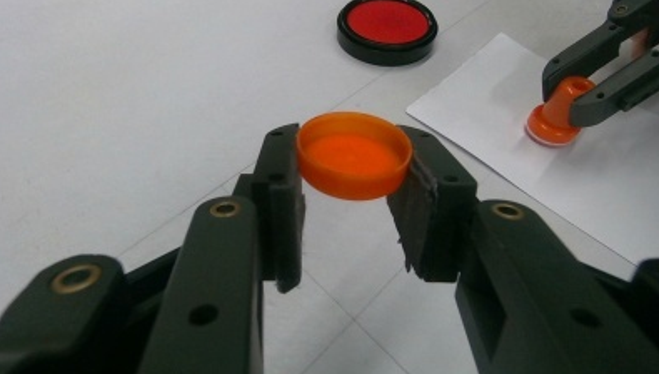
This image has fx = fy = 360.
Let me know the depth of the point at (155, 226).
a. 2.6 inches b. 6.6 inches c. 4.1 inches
b.
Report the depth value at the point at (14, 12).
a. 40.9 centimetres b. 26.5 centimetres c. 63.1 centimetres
b.
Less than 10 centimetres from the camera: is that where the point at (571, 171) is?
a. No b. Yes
a.
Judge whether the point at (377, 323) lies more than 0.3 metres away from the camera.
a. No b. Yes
a.
